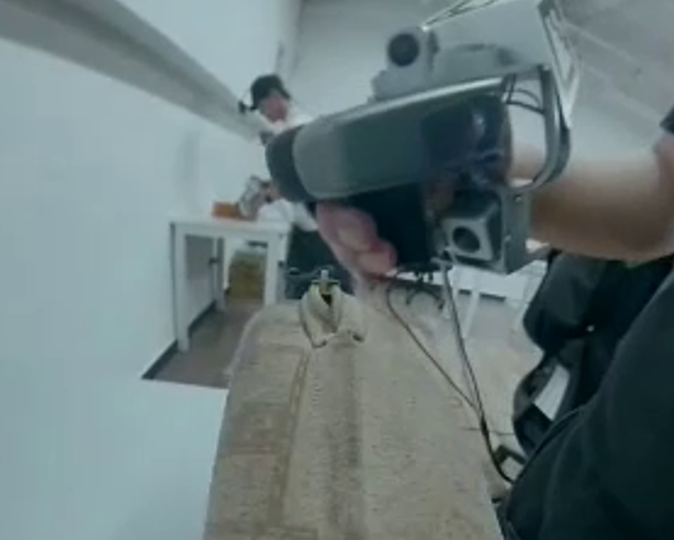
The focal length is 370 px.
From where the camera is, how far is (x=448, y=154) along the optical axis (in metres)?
0.142

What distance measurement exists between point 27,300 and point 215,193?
188.9cm

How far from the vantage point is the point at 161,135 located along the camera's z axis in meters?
1.764

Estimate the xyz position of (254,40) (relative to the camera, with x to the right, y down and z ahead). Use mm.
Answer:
(-586, -1659, 2569)

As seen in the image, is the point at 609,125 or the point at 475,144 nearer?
the point at 475,144

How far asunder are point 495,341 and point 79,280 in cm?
316.7

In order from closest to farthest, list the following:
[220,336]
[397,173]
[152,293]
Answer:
[397,173] < [152,293] < [220,336]

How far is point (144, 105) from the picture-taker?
5.093 ft

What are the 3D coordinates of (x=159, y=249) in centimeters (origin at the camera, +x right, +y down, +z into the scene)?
(-92.6, -13.8, 189.4)

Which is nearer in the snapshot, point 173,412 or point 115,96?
point 173,412

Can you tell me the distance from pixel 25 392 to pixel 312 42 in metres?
4.919

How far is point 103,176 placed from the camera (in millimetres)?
1322

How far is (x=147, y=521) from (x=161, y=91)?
1905 millimetres

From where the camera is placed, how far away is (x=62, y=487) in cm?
25.2

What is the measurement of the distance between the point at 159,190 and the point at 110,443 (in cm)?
174.6

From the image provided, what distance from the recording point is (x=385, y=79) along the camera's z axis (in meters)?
0.203

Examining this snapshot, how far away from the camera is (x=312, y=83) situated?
176.63 inches

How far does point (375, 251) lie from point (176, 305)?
2.229m

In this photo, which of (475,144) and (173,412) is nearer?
(475,144)

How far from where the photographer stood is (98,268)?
1.343m

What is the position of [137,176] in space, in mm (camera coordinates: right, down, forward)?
(-870, -444, 1584)

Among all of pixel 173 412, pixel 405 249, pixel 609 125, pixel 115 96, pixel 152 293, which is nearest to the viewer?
pixel 405 249

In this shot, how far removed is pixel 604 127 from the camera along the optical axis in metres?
3.957
